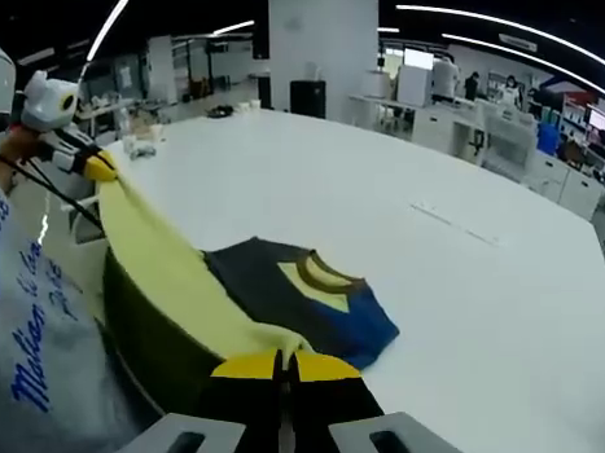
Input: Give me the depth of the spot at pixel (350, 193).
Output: 76.4 cm.
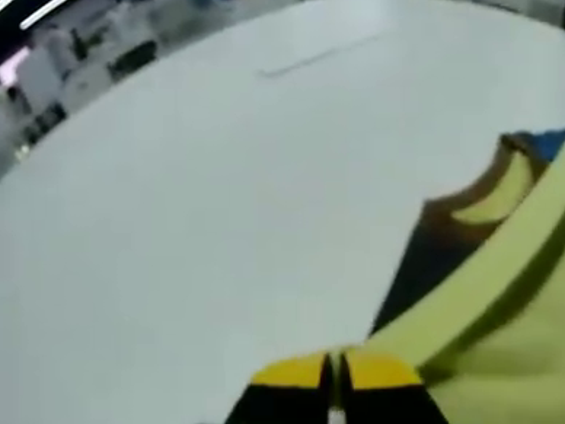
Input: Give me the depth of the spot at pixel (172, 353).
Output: 17.9 cm.
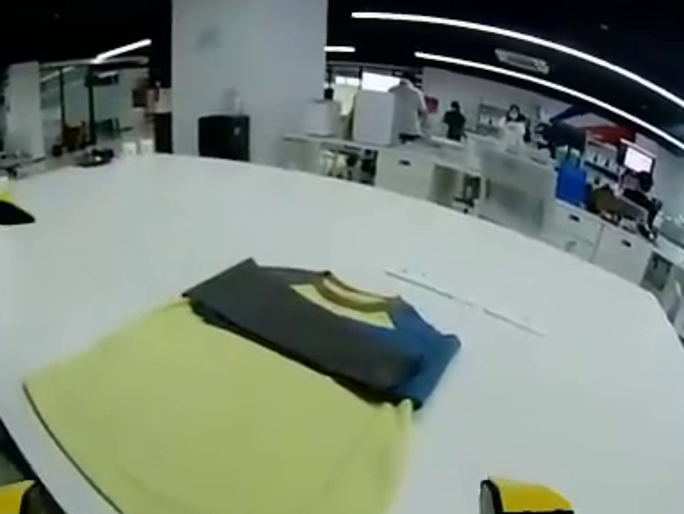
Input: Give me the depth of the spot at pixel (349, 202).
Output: 103.9 cm.
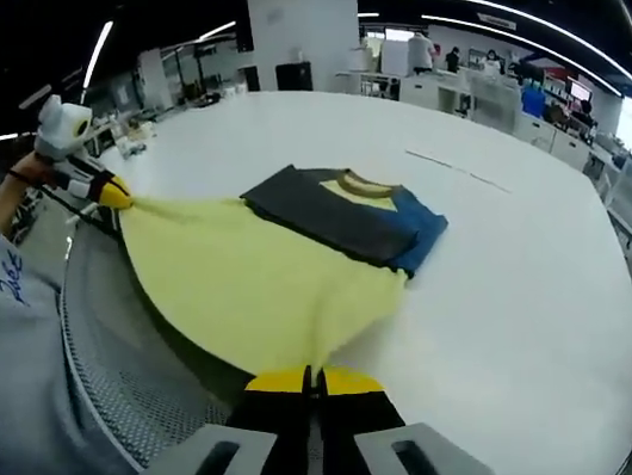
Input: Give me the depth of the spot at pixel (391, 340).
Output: 25.0 cm.
